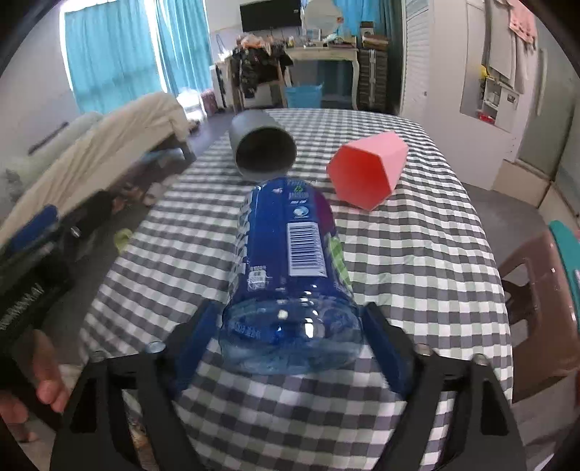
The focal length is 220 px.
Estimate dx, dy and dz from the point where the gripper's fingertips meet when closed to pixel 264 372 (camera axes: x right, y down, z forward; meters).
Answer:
(-0.014, 0.031, -0.028)

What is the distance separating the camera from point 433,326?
12.7 centimetres

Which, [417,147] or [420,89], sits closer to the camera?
[417,147]

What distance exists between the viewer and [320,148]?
307mm

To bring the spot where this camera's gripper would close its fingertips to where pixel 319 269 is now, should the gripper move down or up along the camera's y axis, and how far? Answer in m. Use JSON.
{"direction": "up", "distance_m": 0.025}

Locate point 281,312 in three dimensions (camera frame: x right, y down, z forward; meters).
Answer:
(-0.003, 0.027, 0.084)

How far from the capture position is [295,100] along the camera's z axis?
1.661 metres

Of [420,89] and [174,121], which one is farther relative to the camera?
[174,121]

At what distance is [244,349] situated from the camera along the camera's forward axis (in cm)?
8.6

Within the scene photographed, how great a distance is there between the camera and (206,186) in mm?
267

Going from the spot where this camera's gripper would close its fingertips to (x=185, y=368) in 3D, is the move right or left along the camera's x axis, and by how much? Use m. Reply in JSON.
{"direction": "left", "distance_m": 0.037}

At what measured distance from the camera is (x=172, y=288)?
0.558 ft

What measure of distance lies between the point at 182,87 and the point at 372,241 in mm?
3809

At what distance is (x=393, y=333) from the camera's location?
0.250 ft

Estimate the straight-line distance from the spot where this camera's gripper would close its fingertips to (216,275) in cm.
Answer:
7.8

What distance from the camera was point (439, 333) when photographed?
12.3cm

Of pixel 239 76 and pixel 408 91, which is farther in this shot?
pixel 239 76

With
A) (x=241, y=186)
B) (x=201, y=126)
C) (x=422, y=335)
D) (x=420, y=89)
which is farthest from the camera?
(x=201, y=126)

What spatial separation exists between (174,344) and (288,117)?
45.8 cm

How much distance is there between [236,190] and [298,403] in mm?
224

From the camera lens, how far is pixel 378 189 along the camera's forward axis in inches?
7.32

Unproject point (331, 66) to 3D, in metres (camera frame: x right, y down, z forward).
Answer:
(0.457, -1.938, 1.850)

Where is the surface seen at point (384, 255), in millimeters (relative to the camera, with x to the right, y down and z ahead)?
(78, 10, 173)

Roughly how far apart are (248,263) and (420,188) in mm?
224

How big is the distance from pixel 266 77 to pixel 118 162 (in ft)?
4.179

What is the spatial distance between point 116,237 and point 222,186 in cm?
108.2

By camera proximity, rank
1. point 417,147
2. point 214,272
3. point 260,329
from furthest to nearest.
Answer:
1. point 417,147
2. point 214,272
3. point 260,329
